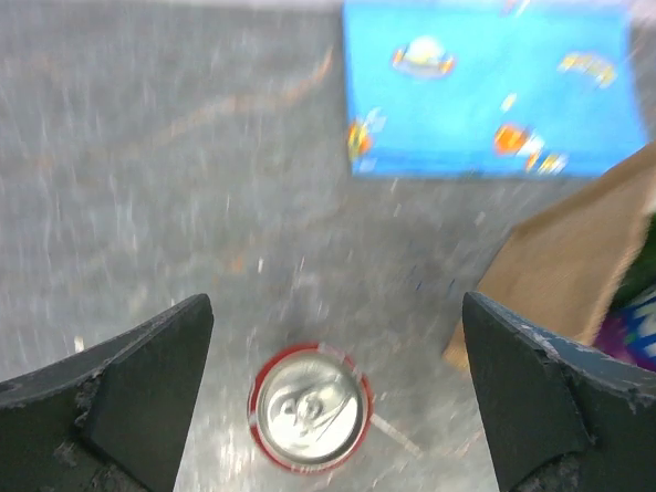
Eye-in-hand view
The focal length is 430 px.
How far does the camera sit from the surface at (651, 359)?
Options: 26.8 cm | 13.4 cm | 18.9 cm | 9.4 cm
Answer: 26.8 cm
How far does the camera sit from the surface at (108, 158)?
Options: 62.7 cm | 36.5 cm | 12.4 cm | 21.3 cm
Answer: 36.5 cm
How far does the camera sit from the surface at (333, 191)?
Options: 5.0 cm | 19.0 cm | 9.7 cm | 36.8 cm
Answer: 36.8 cm
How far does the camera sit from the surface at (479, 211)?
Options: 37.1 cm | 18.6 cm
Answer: 37.1 cm
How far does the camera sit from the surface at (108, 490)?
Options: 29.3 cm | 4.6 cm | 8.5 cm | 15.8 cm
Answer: 8.5 cm
